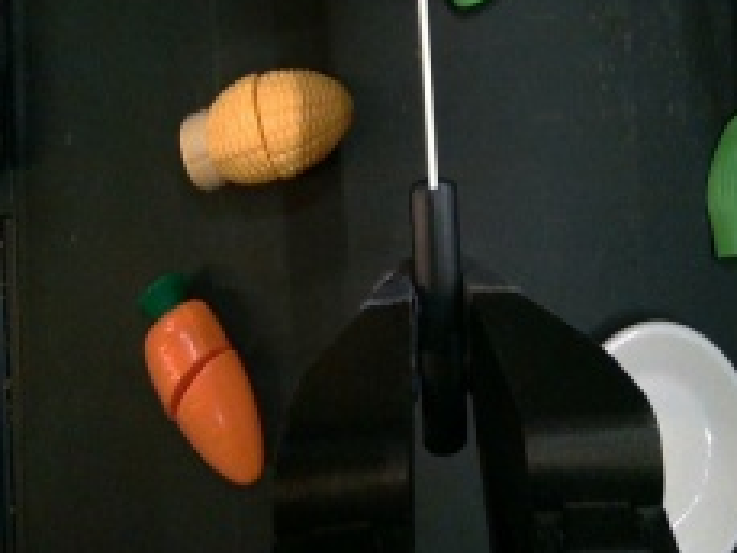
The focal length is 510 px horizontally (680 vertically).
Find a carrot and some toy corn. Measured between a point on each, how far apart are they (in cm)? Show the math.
Carrot: at (201, 380), depth ≈ 21.7 cm
Toy corn: at (268, 126), depth ≈ 21.7 cm
Gap across the image ≈ 8.7 cm
Depth gap = 21.7 − 21.7 = 0.0 cm
Total distance = √(gap across the image² + depth gap²) = √(8.7² + 0.0²) = 8.7 cm
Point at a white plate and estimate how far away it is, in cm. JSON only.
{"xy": [683, 442], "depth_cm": 24.8}
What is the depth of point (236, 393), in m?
0.225
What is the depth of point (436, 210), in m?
0.113
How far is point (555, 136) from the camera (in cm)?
25.8
